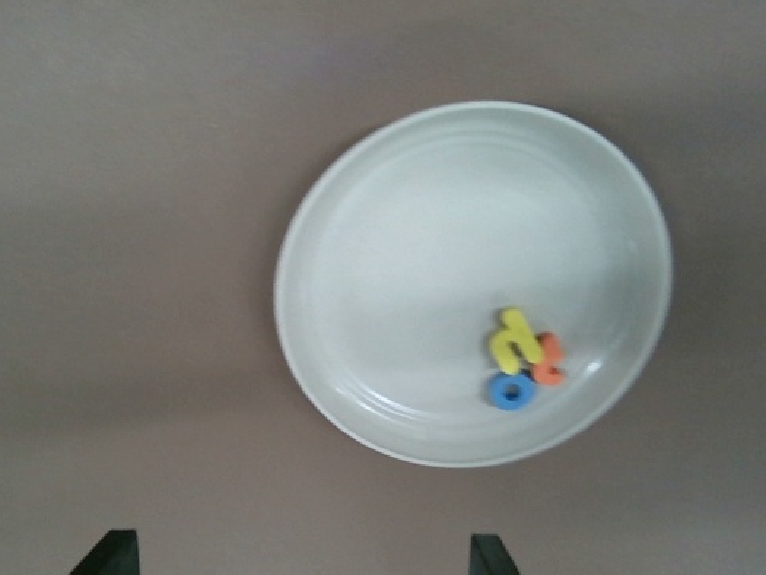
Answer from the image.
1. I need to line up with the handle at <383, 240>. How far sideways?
not in frame
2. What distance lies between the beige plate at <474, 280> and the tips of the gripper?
18.6 centimetres
